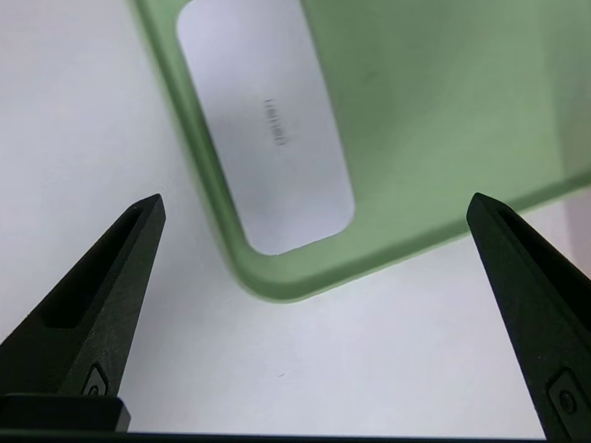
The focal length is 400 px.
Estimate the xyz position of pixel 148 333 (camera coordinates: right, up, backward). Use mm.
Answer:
(-86, -65, -230)

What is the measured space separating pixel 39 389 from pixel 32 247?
6.91 inches

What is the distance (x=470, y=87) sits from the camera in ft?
0.833

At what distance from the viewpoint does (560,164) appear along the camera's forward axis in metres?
0.277

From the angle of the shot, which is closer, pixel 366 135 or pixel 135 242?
pixel 135 242

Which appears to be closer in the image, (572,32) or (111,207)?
(111,207)

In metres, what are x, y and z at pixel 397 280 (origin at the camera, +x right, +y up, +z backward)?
(0.066, -0.039, -0.265)

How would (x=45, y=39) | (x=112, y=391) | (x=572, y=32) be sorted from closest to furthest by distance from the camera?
(x=112, y=391) < (x=45, y=39) < (x=572, y=32)

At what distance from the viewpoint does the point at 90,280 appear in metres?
0.090

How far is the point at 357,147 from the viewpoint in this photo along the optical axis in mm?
242

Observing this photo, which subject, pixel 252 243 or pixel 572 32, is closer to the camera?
pixel 252 243

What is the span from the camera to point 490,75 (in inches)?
10.07

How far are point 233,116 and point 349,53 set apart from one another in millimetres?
85

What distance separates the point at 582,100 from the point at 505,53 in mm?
66

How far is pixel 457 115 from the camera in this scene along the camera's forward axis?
255mm

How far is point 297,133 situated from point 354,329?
135mm

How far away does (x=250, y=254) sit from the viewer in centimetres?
23.5

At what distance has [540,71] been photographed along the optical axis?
0.263 m

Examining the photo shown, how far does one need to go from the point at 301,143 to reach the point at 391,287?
0.391 ft

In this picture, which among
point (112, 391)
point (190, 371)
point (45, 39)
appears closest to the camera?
point (112, 391)

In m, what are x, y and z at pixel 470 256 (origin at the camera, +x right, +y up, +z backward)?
(0.118, -0.024, -0.276)

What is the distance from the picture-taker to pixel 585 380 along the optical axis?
0.250ft

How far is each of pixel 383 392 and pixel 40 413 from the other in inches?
10.02
